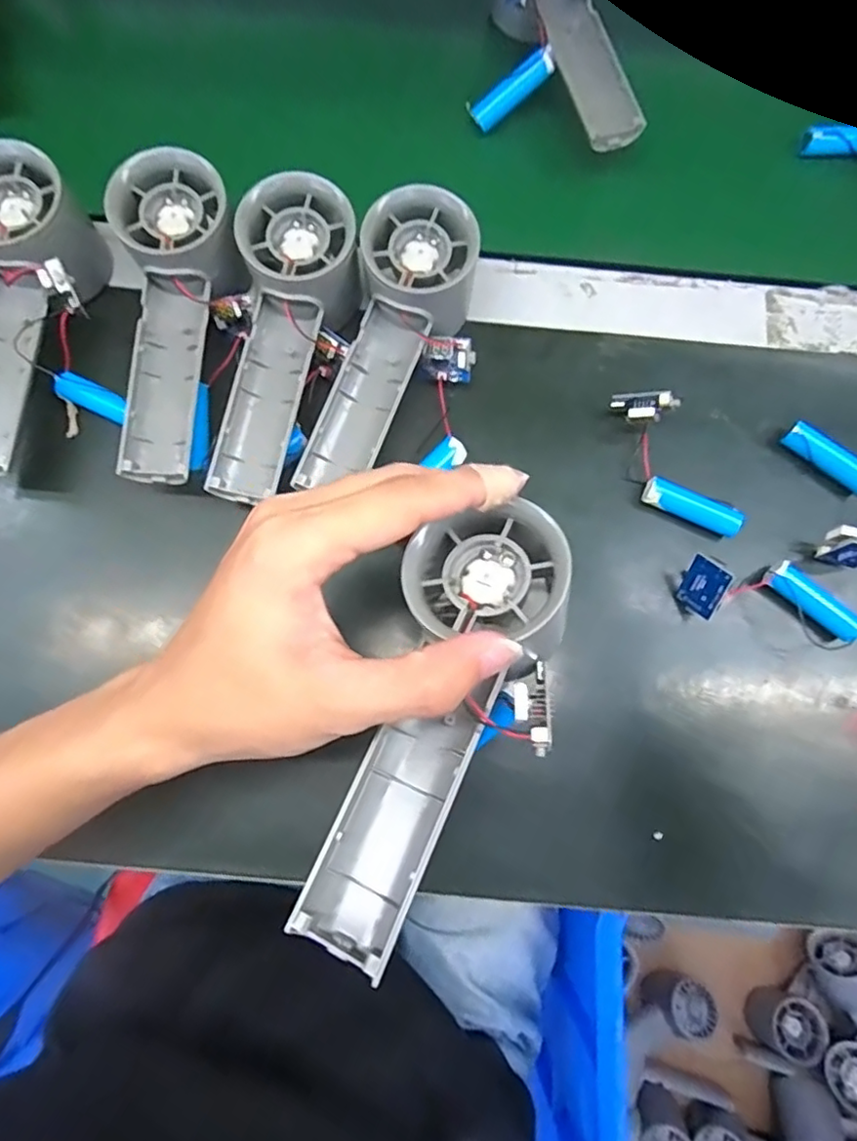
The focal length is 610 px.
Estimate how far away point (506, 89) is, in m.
0.353
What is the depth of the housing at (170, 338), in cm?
31.1
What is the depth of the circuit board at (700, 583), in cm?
30.4
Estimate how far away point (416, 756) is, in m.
0.194
